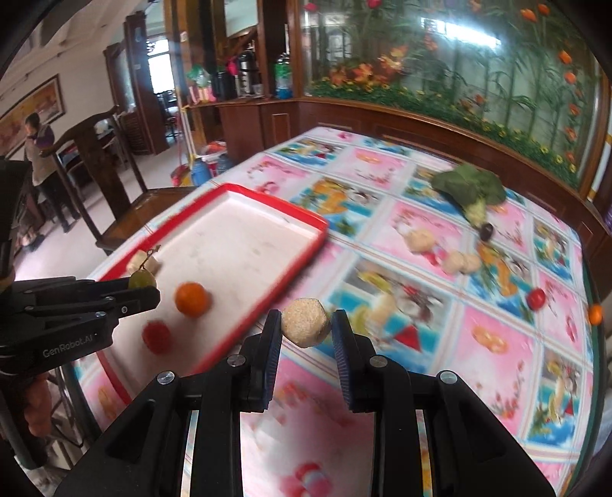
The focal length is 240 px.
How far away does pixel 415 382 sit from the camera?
0.065 m

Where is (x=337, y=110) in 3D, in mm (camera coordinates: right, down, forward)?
(186, -812, 1135)

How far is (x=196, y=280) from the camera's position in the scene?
25.7 centimetres

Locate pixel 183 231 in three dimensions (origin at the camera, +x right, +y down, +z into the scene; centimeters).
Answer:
(-18.1, -3.5, 32.0)

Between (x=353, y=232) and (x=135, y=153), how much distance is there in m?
4.477

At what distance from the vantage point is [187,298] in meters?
0.207

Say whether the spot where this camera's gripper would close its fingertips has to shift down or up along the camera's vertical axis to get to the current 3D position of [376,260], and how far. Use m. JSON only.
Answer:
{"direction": "up", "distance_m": 0.030}

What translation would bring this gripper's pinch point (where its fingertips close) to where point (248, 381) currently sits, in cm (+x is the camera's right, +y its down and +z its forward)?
(-2.0, 0.6, -6.0)

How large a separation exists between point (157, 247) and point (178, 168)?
2.212 m

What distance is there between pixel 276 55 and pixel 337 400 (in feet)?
5.456

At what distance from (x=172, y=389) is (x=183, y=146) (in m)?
2.428

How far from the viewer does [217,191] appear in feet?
1.143

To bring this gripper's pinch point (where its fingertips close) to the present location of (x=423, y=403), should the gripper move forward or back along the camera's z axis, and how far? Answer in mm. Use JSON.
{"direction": "back", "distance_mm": 71}

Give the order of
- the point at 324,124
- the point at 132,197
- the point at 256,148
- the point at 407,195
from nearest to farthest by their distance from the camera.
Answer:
the point at 407,195 < the point at 324,124 < the point at 256,148 < the point at 132,197

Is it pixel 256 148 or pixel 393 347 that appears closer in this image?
pixel 393 347

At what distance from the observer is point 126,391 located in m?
0.150

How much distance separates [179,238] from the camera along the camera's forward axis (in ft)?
1.018

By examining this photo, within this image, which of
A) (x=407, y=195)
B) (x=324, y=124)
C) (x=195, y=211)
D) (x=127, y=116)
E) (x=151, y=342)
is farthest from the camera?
(x=127, y=116)

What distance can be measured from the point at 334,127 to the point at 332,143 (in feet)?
2.831

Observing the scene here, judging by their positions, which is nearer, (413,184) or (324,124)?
(413,184)

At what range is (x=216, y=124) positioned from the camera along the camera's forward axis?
5.968 ft

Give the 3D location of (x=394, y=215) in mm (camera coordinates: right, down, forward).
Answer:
(136, -60, 332)

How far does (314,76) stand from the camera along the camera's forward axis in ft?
3.683

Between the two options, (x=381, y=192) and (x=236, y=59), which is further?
(x=236, y=59)

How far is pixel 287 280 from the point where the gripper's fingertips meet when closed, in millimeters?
104

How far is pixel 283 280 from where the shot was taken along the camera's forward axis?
0.224 metres

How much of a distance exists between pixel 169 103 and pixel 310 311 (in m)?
4.317
